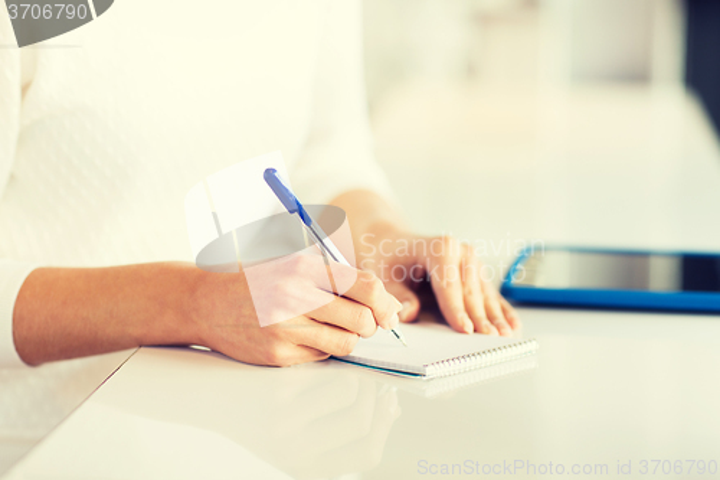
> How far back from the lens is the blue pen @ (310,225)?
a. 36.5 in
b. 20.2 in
b. 20.2 in
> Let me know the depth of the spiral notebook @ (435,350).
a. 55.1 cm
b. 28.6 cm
a. 55.1 cm
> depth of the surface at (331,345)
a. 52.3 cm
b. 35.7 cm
a. 52.3 cm
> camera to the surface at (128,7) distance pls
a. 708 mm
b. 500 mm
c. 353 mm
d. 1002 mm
a. 708 mm
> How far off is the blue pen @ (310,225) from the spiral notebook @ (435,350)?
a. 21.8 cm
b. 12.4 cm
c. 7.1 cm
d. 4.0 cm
b. 12.4 cm
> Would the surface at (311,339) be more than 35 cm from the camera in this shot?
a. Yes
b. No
a. Yes
